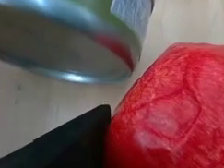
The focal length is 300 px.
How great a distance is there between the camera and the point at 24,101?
173mm

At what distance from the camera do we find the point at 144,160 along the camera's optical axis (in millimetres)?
80

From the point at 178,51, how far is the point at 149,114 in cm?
2.5

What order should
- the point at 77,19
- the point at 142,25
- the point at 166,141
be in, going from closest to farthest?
the point at 166,141 → the point at 77,19 → the point at 142,25

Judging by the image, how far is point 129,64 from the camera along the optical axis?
0.414ft

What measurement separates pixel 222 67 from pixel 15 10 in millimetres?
66

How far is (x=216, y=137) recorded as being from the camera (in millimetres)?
74

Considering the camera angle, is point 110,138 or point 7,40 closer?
point 110,138

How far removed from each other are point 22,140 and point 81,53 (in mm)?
64

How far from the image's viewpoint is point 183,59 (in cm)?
9.0

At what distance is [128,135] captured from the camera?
0.085 metres

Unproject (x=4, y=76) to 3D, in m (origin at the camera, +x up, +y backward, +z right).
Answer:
(0.005, -0.177, -0.055)

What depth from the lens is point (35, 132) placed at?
0.553ft

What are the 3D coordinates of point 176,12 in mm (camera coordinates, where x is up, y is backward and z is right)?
(46, -187, 41)

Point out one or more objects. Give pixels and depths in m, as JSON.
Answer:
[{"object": "red apple", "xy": [218, 139], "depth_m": 0.074}]

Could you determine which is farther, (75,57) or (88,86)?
(88,86)

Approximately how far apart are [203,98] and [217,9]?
0.129 m

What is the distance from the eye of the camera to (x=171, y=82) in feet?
0.282
